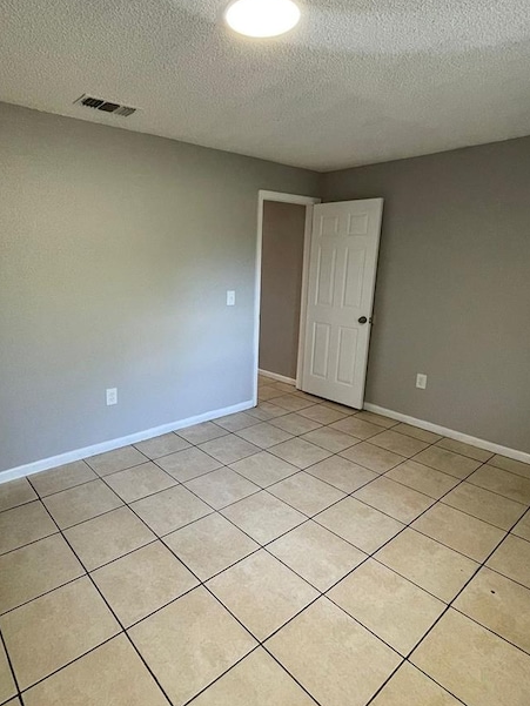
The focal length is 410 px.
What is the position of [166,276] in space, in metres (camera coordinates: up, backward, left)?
(0.59, -3.11, 0.77)

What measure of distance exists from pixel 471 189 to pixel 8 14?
3.12 metres

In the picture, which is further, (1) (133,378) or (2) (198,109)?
(1) (133,378)

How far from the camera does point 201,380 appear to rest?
3.56m

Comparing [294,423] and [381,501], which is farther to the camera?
[294,423]

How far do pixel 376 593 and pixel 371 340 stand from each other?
254 centimetres

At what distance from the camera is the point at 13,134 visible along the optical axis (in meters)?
2.25

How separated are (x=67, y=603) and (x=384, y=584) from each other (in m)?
1.41

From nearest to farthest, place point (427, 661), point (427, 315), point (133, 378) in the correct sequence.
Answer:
point (427, 661) → point (133, 378) → point (427, 315)

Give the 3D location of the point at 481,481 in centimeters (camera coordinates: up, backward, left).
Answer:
(-87, -294, -144)

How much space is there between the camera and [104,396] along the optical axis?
2.92 m

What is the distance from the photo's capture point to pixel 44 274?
2.47m

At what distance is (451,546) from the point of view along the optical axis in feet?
7.38

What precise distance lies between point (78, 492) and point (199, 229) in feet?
6.95

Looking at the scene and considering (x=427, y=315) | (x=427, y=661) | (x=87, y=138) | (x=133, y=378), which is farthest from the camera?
(x=427, y=315)

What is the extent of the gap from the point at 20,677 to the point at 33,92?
263 cm

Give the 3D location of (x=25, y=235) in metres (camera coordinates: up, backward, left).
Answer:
(0.71, -2.37, 1.46)

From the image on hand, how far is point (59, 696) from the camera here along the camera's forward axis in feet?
4.32

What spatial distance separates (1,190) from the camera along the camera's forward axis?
2242mm

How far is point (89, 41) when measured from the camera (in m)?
1.59

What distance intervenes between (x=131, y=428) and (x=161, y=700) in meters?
2.00

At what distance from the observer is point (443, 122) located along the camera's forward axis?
2.69 m
